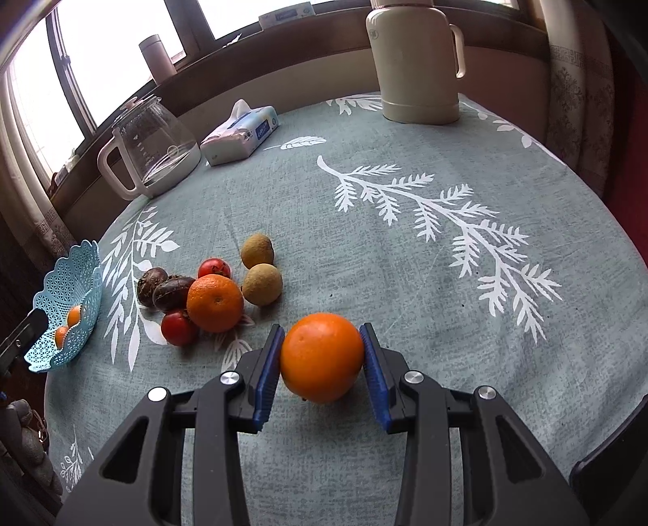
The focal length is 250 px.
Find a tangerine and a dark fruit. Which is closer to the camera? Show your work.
Tangerine: pixel (322, 349), depth ≈ 9.5 cm
Dark fruit: pixel (154, 276), depth ≈ 19.7 cm
Depths: 9.5 < 19.7
Answer: tangerine
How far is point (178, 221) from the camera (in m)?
0.28
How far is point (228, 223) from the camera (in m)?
0.24
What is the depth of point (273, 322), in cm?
15.7
